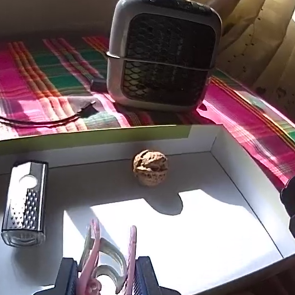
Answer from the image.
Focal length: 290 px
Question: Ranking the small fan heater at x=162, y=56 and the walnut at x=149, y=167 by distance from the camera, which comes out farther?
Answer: I think the small fan heater.

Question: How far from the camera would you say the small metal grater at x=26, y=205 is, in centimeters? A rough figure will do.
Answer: Depth: 19 cm.

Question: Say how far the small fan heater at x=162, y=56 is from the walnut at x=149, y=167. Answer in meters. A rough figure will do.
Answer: My estimate is 0.13 m.

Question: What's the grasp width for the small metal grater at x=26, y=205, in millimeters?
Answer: It's about 26 mm across.

